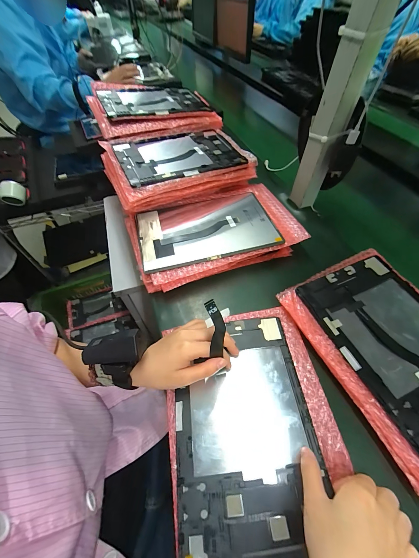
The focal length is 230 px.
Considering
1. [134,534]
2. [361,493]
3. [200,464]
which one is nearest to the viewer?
[361,493]

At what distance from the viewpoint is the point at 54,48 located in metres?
0.898

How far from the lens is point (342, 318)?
33.1 centimetres

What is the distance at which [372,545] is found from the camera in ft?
0.566

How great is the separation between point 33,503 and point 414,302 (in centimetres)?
49.7

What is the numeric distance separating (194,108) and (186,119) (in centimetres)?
5.2

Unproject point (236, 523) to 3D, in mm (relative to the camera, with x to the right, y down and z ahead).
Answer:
(27, 245, 231)

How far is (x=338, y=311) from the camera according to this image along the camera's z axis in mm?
337

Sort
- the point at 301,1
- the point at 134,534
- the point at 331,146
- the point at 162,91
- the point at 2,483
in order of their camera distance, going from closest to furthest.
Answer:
the point at 2,483
the point at 134,534
the point at 331,146
the point at 162,91
the point at 301,1

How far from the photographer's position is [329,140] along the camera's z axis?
1.298 ft

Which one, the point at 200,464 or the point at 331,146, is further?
the point at 331,146

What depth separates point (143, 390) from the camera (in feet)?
1.557

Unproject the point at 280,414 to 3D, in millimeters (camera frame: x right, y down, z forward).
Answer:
(88, 168, 286)

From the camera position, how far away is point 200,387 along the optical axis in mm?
305

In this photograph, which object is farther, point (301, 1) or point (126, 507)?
point (301, 1)

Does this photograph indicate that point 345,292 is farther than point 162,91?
No

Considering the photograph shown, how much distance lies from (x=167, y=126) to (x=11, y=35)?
2.344 feet

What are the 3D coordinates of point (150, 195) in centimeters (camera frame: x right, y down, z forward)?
(-10.8, -15.4, 42.2)

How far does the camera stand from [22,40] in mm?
740

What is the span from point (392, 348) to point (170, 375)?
0.956 feet

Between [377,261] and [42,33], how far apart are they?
1.297 m

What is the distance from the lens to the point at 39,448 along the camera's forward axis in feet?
0.681

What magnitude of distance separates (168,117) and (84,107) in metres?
0.578
